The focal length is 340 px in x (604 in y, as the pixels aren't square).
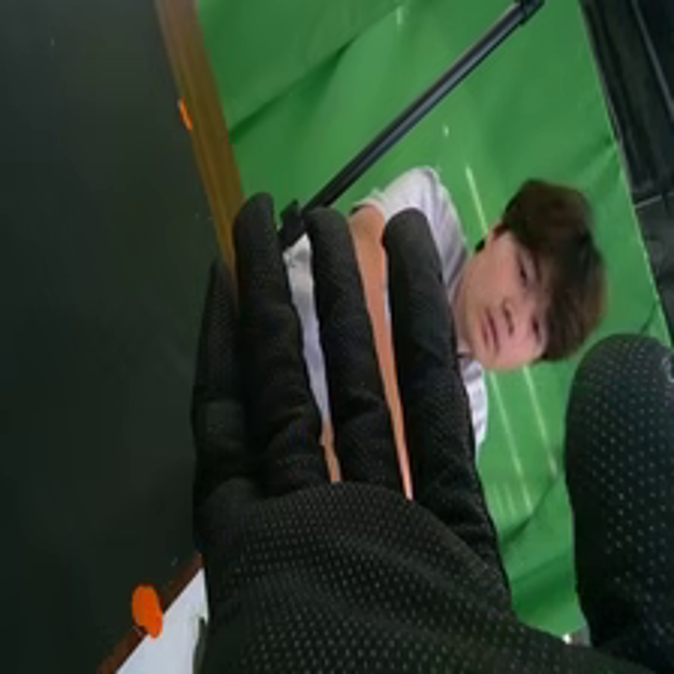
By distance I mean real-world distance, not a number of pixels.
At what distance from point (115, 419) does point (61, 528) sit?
0.05 meters

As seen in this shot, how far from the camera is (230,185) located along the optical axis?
1.371 feet

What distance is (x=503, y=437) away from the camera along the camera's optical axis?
1090 millimetres

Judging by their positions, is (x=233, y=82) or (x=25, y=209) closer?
(x=25, y=209)

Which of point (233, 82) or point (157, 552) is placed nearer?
point (157, 552)

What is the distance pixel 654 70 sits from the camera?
1.15m

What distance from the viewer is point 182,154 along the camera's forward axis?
33.8 cm

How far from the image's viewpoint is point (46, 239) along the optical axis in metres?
0.19

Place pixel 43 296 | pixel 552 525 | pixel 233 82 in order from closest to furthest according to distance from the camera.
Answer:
pixel 43 296
pixel 233 82
pixel 552 525

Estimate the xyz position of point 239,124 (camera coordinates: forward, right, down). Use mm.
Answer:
(765, -228, -266)

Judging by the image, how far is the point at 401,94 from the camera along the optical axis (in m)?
0.77

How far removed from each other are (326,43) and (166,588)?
69.8 centimetres

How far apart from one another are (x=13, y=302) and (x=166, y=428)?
0.295 ft

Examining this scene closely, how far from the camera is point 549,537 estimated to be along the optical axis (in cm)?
105.2

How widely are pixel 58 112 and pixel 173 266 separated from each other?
9.1 cm

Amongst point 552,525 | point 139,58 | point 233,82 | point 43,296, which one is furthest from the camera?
point 552,525

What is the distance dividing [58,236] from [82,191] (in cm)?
3.2

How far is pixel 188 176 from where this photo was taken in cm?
33.7

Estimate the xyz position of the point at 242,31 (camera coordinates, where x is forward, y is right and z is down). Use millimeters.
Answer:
(695, -202, -351)

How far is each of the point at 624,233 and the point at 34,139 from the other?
1145mm

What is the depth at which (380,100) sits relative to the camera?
775 mm

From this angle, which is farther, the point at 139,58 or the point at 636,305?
the point at 636,305

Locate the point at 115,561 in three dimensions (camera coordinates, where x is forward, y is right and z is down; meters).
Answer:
(0.178, -0.119, 0.068)
